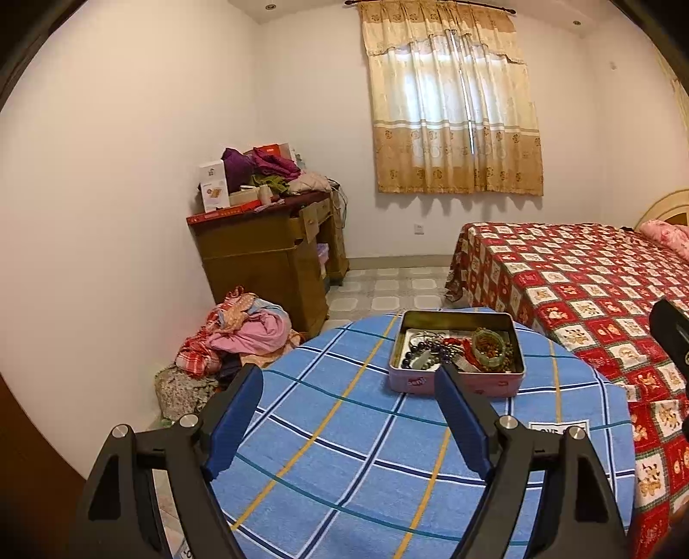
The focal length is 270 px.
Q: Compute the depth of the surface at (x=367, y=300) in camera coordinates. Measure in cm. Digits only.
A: 188.6
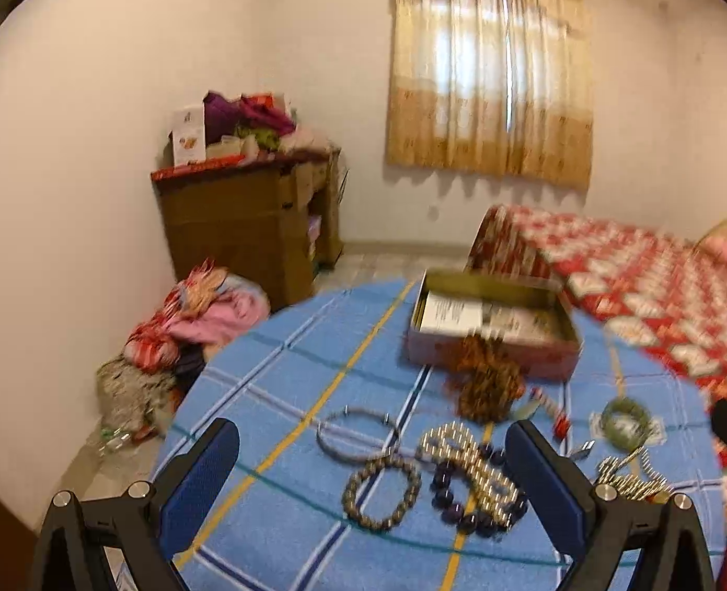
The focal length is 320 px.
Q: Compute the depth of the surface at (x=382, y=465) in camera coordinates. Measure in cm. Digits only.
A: 22.4
